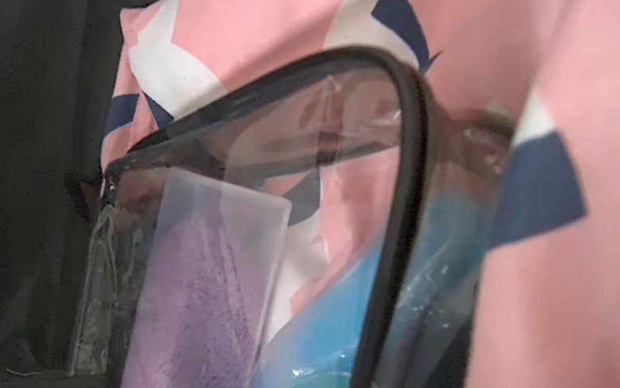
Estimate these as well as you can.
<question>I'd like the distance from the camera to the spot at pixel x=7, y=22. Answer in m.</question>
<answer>0.288 m</answer>
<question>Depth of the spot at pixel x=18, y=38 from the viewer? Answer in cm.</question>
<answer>28.8 cm</answer>
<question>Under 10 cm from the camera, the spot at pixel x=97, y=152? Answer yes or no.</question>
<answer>no</answer>
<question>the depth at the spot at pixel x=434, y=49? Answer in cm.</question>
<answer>15.8 cm</answer>
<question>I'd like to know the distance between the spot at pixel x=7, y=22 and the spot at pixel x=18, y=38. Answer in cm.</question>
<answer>0.9 cm</answer>
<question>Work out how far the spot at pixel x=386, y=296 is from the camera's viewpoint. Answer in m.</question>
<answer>0.082 m</answer>
